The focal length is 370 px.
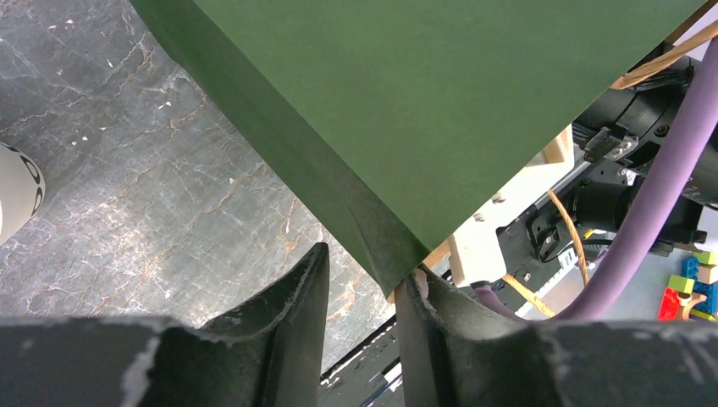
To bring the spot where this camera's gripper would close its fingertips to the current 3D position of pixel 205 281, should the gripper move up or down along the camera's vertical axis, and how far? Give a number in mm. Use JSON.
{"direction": "down", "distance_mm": 46}

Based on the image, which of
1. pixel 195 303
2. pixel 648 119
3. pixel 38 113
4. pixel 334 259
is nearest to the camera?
pixel 648 119

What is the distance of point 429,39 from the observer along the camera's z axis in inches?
4.06

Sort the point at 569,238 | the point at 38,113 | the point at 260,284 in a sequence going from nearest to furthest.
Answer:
the point at 38,113 < the point at 260,284 < the point at 569,238

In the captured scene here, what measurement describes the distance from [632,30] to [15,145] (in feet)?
1.110

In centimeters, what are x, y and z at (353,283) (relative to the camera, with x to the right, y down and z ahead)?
(-1.2, 8.0, 37.2)

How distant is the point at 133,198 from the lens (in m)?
0.277

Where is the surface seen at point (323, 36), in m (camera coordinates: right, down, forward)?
(-0.012, -0.049, 0.107)

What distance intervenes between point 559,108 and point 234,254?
0.284m

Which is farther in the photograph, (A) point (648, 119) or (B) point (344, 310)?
(B) point (344, 310)

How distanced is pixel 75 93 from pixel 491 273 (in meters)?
0.294

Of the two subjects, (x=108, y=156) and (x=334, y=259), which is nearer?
(x=108, y=156)

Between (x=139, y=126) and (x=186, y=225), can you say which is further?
(x=186, y=225)

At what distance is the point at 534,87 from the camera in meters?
0.097

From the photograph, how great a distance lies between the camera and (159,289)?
29.4 cm

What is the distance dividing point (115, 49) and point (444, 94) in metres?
0.268

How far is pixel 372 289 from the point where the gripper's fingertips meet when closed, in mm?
244

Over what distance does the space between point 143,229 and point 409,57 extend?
0.265m

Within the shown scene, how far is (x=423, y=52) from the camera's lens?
0.337ft

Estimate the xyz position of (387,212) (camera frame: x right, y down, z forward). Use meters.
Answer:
(0.006, 0.002, 0.096)

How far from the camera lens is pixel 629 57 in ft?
0.312

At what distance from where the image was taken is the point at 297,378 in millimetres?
74

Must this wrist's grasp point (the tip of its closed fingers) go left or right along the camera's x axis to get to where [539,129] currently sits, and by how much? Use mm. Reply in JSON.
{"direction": "right", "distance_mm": 48}

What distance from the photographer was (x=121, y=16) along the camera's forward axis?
257mm

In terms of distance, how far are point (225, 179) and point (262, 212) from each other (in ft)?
0.138

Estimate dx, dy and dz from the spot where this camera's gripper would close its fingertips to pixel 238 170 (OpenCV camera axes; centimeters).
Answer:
(-10.4, -4.7, 15.8)

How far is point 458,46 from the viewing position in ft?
0.335
